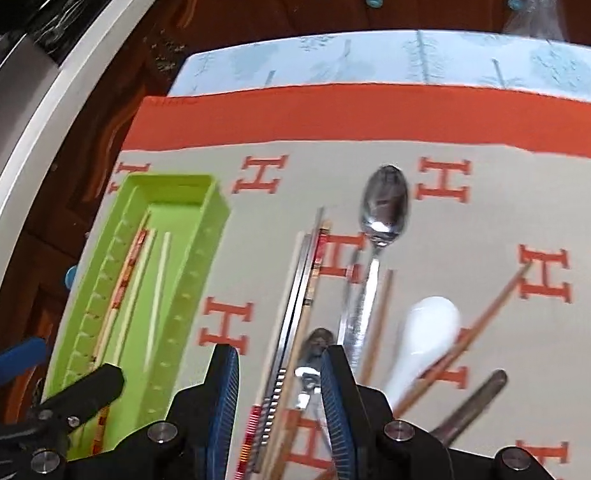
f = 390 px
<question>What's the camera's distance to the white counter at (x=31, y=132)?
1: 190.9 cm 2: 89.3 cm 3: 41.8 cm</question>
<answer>3</answer>
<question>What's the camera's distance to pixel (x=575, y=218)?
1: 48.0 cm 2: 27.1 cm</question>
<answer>2</answer>
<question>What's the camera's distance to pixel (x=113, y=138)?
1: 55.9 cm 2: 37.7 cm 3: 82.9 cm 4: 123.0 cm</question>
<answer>1</answer>
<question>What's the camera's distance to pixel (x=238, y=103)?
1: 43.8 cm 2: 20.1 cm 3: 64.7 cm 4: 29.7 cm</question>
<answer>1</answer>
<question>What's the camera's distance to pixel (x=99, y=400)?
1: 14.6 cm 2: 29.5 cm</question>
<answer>1</answer>
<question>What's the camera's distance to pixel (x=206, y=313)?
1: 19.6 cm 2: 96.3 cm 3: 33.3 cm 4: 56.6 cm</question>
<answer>3</answer>
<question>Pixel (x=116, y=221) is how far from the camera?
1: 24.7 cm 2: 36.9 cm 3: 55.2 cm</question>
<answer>2</answer>
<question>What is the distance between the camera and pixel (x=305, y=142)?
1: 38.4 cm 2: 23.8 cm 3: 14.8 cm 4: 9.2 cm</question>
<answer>1</answer>
